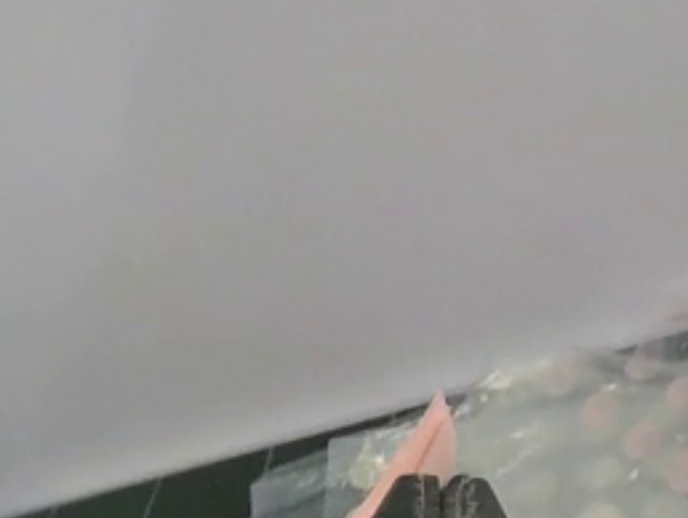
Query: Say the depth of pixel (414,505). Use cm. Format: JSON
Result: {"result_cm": 12.5}
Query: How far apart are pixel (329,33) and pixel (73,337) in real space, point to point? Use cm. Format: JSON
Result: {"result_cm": 31.8}
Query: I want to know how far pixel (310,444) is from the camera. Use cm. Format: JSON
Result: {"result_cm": 78.8}
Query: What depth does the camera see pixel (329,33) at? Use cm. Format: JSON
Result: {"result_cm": 65.8}
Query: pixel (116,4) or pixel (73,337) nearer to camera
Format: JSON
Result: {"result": "pixel (116,4)"}
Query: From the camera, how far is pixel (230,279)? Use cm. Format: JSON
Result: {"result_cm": 76.4}
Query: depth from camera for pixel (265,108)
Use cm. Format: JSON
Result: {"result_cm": 69.2}
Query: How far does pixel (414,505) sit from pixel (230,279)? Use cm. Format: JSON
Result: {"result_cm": 64.5}
